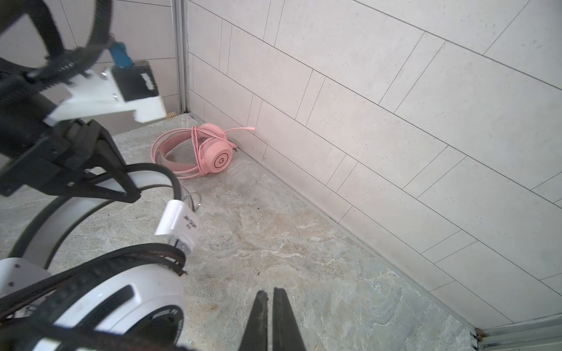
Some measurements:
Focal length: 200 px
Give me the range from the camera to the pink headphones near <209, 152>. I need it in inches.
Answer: It's about 21.8 inches away.
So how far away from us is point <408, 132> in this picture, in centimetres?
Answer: It's about 43.3 centimetres away.
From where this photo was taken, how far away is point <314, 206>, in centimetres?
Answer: The camera is 65.2 centimetres from point <314, 206>.
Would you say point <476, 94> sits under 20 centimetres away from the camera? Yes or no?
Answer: no
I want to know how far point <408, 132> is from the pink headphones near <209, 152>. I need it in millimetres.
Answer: 491 millimetres
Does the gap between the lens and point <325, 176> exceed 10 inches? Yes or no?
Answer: yes
